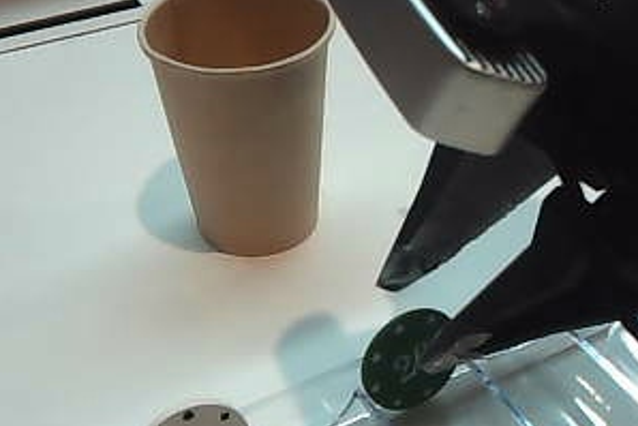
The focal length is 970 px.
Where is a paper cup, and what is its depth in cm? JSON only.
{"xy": [238, 110], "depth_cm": 34.9}
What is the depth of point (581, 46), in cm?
24.5
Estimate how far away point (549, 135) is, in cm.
25.9
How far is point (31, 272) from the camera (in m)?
0.399
